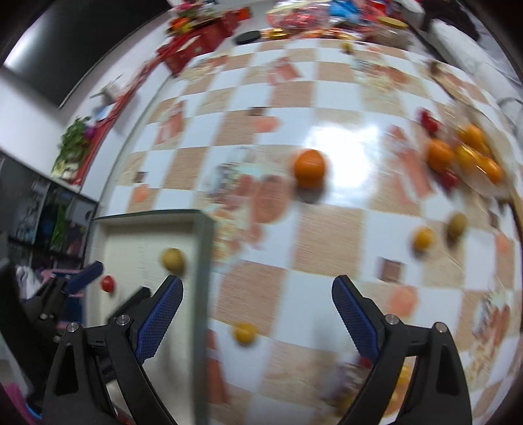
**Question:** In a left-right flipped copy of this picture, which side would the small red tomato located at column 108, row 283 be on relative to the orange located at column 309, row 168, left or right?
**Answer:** Right

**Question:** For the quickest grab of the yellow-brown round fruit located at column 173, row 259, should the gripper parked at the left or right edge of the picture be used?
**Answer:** Left

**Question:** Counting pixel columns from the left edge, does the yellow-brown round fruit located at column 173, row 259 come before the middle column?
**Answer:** Yes

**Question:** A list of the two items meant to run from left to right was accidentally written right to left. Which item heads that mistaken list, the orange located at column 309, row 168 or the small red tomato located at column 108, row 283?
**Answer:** The orange

